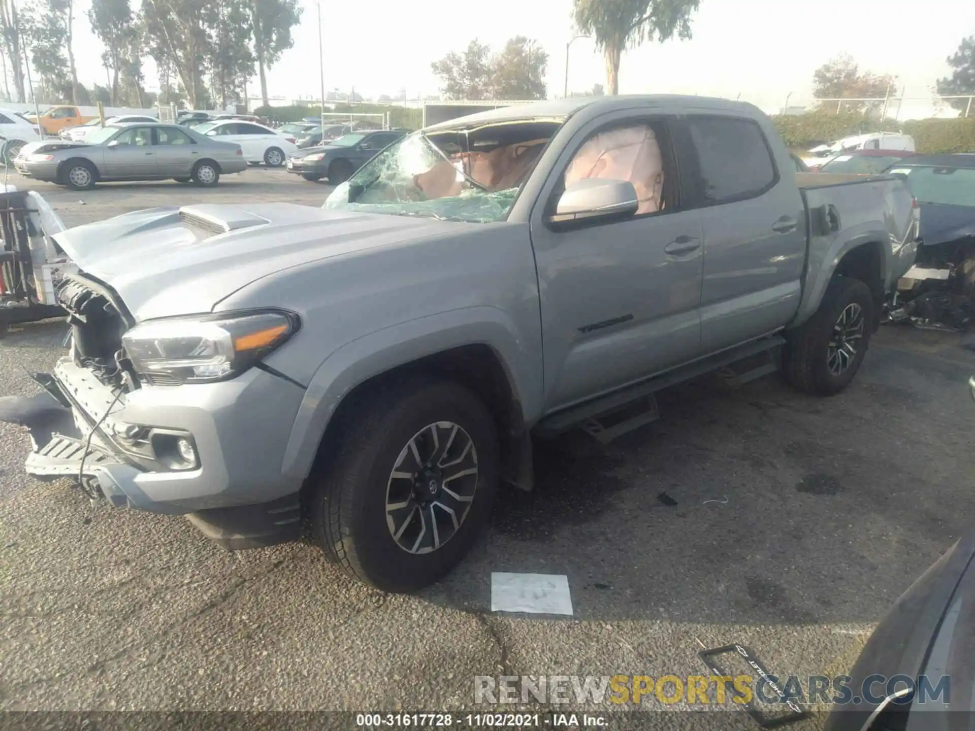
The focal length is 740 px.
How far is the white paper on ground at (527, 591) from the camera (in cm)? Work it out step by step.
Edges: (490, 591), (570, 595)
Actual size ≈ 31.7 cm
Apparent size = √((570 - 490)² + (595 - 591)²) = 80 px
Depth = focal length × actual size / apparent size = 740 × 31.7 / 80 = 293.2 cm
